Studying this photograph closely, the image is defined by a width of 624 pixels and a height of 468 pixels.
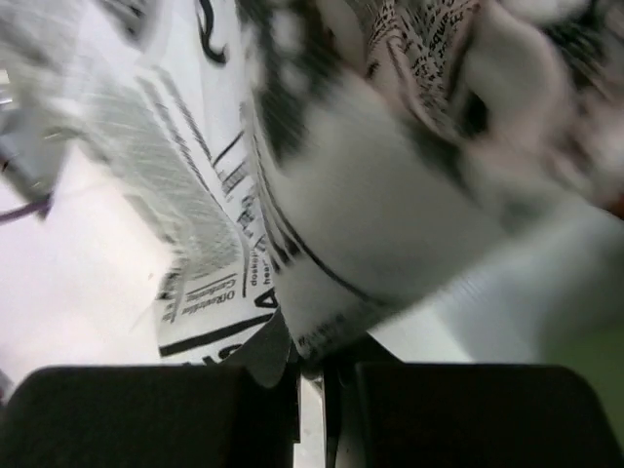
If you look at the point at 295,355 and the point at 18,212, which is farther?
the point at 18,212

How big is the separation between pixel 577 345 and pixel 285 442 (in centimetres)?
17.6

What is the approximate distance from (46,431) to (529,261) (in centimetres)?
19.8

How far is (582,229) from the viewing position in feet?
0.552

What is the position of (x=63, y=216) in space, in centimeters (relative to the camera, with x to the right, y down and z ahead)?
(-22.1, -1.9, 32.9)

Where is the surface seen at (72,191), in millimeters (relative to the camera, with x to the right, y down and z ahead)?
(-201, -38, 309)

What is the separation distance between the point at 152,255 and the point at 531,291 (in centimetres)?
26.0

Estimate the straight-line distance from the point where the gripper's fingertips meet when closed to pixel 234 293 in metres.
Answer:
0.055

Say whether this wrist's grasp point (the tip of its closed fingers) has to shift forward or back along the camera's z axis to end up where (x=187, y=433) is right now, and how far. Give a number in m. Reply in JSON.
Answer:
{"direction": "back", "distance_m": 0.116}

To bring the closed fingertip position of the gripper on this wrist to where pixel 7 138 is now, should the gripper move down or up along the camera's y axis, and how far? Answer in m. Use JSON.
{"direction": "up", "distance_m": 0.102}

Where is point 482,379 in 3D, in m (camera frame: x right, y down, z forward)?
(0.014, 0.012, 0.033)

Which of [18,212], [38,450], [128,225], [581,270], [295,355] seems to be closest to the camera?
[38,450]

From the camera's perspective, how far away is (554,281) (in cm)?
18.3

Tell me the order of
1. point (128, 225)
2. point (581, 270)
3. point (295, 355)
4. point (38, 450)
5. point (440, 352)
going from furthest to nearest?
point (128, 225), point (440, 352), point (581, 270), point (295, 355), point (38, 450)

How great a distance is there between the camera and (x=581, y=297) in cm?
18.1

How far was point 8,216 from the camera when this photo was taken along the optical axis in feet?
1.185

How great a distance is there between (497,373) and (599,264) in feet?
0.582

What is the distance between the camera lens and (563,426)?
3.0 centimetres

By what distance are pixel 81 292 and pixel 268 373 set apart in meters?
0.372

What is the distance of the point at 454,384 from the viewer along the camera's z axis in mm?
33

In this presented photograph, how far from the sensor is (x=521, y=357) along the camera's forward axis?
0.679ft

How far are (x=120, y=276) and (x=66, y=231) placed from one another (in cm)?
6.6

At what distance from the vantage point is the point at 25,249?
0.379 m

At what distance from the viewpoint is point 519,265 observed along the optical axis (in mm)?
187

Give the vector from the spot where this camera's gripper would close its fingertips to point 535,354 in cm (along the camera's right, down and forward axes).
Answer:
(11.9, 4.0, 5.4)

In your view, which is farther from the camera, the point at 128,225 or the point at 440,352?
the point at 128,225

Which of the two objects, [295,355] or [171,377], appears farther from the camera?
[295,355]
